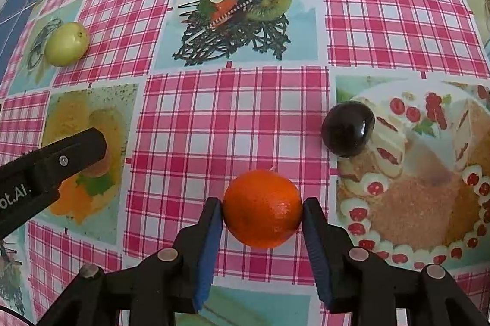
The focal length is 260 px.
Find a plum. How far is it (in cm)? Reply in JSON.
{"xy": [347, 128], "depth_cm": 11.6}
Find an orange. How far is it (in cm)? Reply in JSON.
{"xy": [261, 207], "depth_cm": 10.3}
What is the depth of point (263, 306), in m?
0.12
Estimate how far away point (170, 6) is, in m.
0.19
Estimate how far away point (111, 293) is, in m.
0.06
